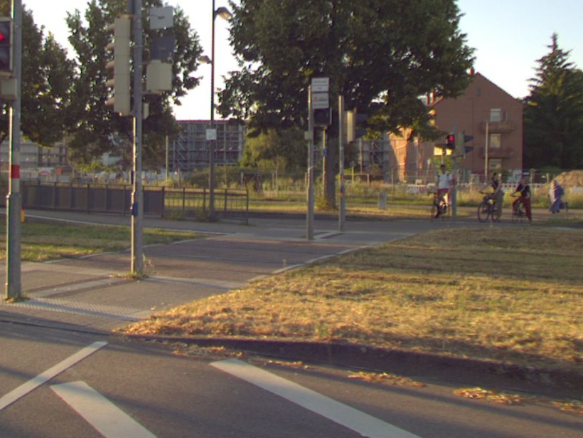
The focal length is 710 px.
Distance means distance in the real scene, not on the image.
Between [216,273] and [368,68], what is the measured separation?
20666mm

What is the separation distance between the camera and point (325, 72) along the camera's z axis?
28818mm

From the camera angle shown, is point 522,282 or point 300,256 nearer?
point 522,282

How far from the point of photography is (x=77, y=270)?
1047 cm

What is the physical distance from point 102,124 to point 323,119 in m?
11.6

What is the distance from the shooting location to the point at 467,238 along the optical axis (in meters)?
16.2

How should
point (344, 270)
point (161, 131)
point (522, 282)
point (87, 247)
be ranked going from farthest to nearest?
point (161, 131)
point (87, 247)
point (344, 270)
point (522, 282)

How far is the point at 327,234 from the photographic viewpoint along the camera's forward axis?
696 inches

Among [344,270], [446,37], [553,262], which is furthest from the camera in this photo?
[446,37]

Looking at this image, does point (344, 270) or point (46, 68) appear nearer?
point (344, 270)

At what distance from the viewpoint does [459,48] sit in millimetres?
28226

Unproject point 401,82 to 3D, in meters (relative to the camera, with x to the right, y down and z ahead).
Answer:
(4.33, -5.34, 29.36)

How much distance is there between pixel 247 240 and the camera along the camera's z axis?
16152 millimetres

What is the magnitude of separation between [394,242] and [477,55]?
1688 cm

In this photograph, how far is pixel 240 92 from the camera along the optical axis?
108ft

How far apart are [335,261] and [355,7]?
18427 millimetres

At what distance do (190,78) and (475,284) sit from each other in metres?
27.2

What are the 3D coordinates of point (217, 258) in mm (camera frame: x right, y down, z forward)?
(-1309, 668, 12430)

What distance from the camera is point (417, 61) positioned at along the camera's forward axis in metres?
31.4

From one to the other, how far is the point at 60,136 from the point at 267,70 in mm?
11329

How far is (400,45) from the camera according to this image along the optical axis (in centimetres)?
2866

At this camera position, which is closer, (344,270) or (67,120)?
(344,270)

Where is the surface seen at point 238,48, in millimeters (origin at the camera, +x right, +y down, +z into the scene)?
(-2296, -7200, 30578)
